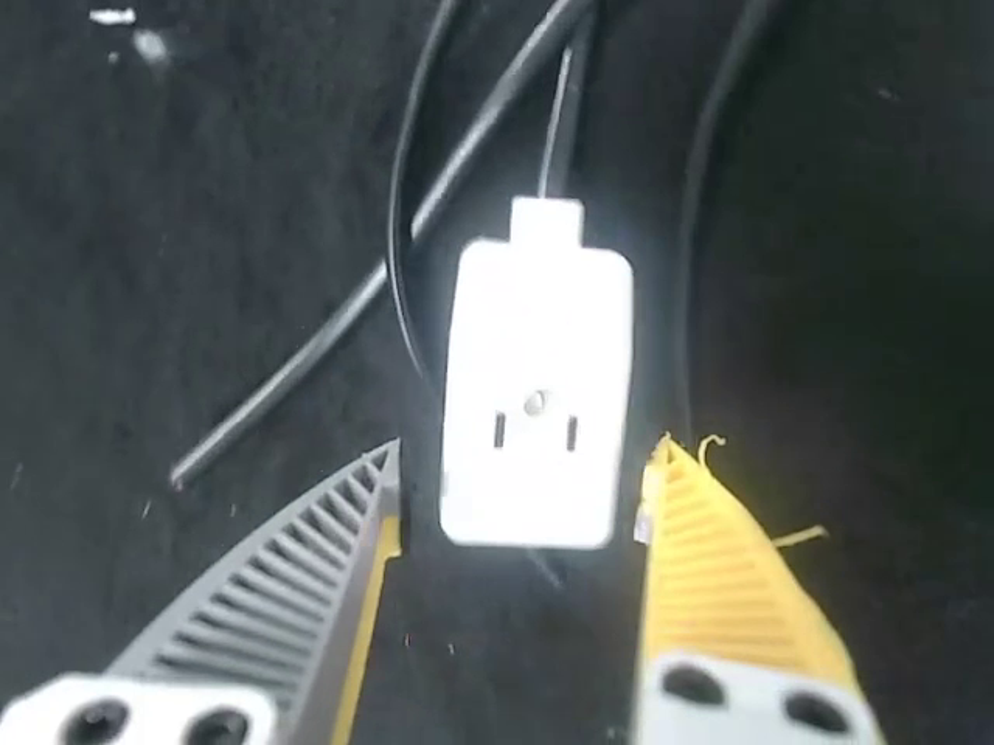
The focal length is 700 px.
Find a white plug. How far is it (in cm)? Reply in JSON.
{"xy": [539, 340], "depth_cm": 10.9}
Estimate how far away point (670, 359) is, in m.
0.125
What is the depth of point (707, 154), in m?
0.114
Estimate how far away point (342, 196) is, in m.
0.123
